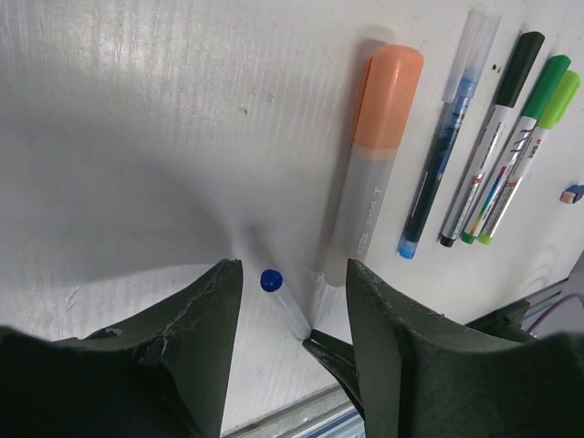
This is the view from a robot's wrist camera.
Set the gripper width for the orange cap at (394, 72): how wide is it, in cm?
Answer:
Close to 2.1 centimetres.
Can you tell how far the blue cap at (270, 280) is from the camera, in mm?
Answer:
166 millimetres or so.
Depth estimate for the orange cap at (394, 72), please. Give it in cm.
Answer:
Roughly 14.0 centimetres.
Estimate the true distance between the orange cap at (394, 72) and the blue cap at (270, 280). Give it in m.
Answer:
About 0.103 metres, straight-line.
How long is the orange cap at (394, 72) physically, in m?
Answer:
It's about 0.040 metres long.
